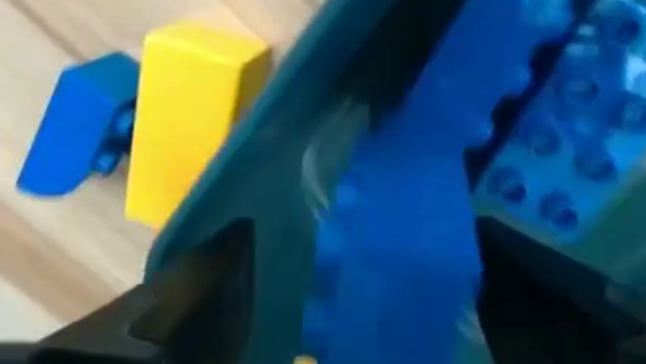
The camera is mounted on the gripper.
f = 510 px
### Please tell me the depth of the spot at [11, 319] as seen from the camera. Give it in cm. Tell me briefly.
It's about 23.6 cm away.

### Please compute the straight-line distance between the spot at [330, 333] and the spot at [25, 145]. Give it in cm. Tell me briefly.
Straight line: 16.6 cm.

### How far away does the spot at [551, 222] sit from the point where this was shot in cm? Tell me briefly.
About 14.5 cm from the camera.

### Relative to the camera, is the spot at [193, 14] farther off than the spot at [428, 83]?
Yes.

